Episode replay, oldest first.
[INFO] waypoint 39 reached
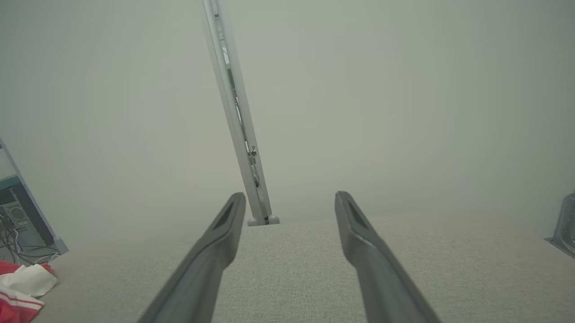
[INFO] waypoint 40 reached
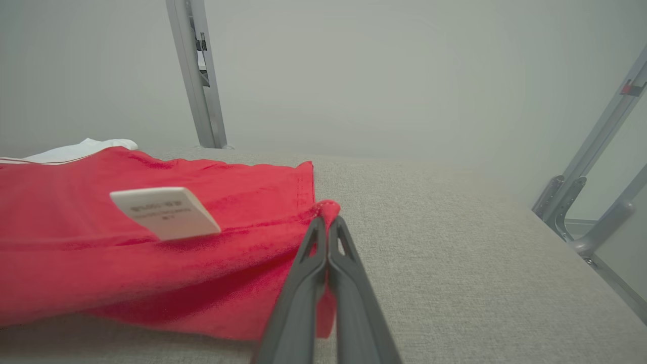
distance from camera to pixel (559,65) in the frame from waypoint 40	52.6 centimetres
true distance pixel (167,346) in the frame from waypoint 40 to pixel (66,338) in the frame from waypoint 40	6.4 centimetres
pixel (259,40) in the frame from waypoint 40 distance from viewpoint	52.8 centimetres
